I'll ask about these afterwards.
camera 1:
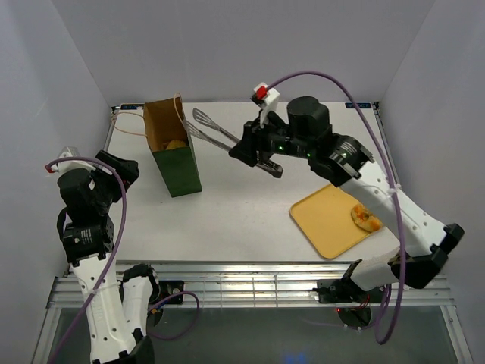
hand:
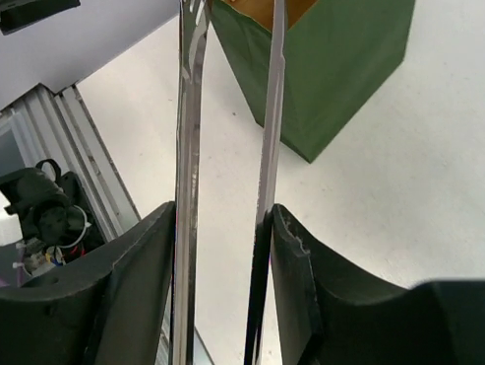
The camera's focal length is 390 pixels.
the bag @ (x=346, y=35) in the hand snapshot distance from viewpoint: 372 millimeters
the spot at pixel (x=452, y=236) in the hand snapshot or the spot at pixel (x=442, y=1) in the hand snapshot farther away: the spot at pixel (x=442, y=1) in the hand snapshot
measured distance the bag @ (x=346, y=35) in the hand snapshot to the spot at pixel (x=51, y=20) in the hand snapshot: 521 millimeters
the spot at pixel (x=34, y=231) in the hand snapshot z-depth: 492 millimeters
